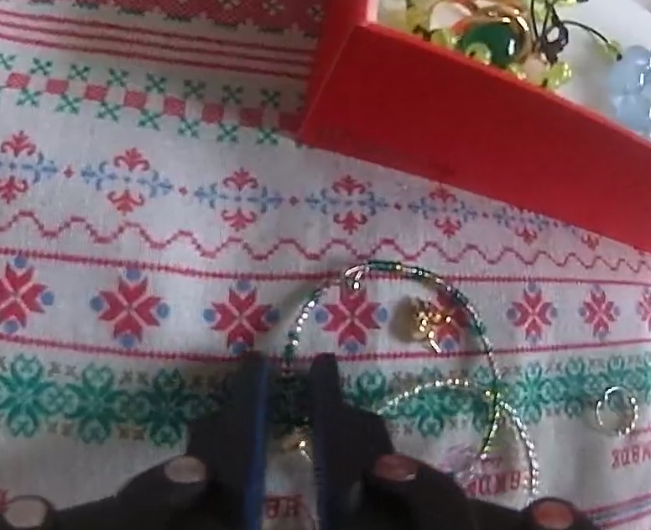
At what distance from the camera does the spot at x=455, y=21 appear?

113mm

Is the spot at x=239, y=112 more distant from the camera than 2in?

Yes

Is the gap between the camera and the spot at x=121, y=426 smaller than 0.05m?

No

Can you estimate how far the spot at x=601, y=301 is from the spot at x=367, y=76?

112mm

